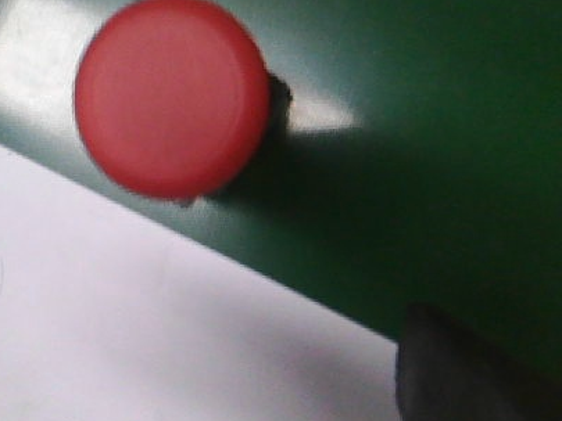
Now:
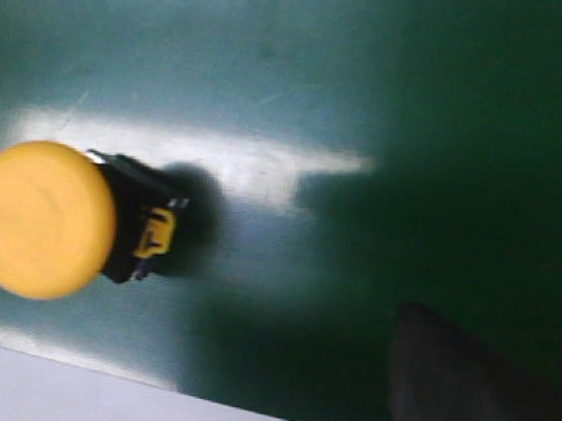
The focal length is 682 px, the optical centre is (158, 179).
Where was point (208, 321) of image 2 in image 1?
[376, 231]
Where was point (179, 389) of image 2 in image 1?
[318, 296]
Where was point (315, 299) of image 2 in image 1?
[514, 236]
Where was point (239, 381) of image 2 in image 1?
[393, 304]
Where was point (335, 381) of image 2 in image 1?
[508, 329]
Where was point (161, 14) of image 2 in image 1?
out of view
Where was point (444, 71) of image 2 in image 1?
out of view
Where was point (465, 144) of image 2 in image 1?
out of view
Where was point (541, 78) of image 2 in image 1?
out of view
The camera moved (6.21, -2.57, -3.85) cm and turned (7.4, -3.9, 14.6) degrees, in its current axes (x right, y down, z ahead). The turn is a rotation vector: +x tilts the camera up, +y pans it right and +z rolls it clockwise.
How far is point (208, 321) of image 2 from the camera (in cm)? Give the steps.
Same point in image 1: (376, 231)
Lens distortion: small
Without the rotation = (376, 231) rotated by (-7.4, 3.9, -14.6) degrees = (449, 257)
Parallax in x = 449 − 208 = 241 px
Pixels from centre = 449 − 158 = 291 px
Depth = (focal length × move right − pixels from centre × move ahead) ÷ parallax = (682 × 6.21 − 291 × (-3.85)) ÷ 241 = (4235.22 − (-1120.35)) ÷ 241 = 5355.57 ÷ 241 = 22.2 cm
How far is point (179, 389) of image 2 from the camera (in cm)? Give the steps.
Same point in image 1: (318, 296)
Lens distortion: small
Without the rotation = (318, 296) rotated by (-7.4, 3.9, -14.6) degrees = (410, 339)
Parallax in x = 410 − 179 = 231 px
Pixels from centre = 410 − 158 = 252 px
Depth = (focal length × move right − pixels from centre × move ahead) ÷ parallax = (682 × 6.21 − 252 × (-3.85)) ÷ 231 = (4235.22 − (-970.2)) ÷ 231 = 5205.42 ÷ 231 = 22.5 cm
